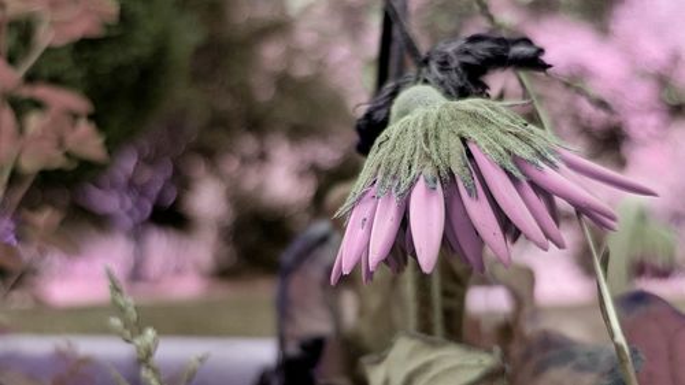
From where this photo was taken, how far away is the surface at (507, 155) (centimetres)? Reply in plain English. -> The surface at (507, 155) appears at a camera distance of 39.6 centimetres.
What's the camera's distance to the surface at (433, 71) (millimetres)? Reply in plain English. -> The range from the camera to the surface at (433, 71) is 461 millimetres.
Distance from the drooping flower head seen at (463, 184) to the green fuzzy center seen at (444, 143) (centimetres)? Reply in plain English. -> The 3D distance between the green fuzzy center seen at (444, 143) and the drooping flower head seen at (463, 184) comes to 1.9 centimetres.
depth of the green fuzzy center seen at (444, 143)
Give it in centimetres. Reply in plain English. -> Relative to the camera, the green fuzzy center seen at (444, 143) sits at a depth of 40.1 centimetres.
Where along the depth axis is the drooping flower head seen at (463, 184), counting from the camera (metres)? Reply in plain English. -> The drooping flower head seen at (463, 184) sits 0.388 metres from the camera.
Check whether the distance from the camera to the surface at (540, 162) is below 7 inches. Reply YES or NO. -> NO
